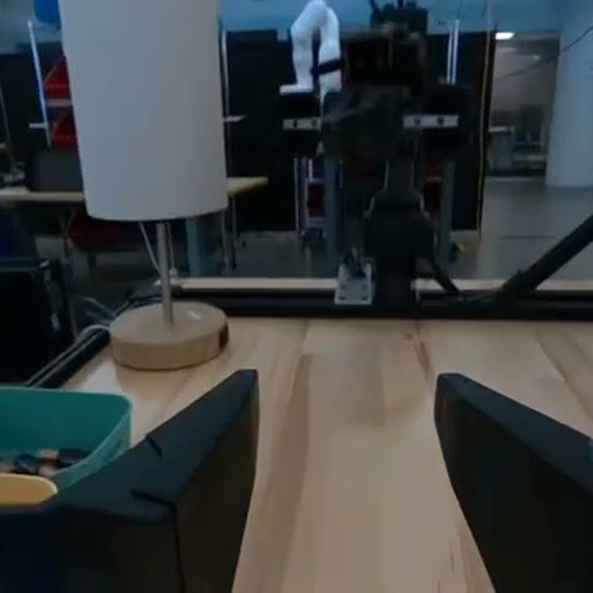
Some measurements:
Q1. How far up or down in the gripper frame must the TCP shift to be aligned with the teal tray near (x=14, y=432) in inches? Reply in plain English.
A1. Roughly 7.7in down.

Q2. What is the lateral distance, with direction, from the gripper tips to the teal tray near (x=14, y=432) in inches? Reply in plain English.
A2. I'd say 9.7in left.

Q3. How far must I push the gripper forward so the fingertips line up with the teal tray near (x=14, y=432) in inches? Reply in plain English.
A3. Roughly 10.9in.

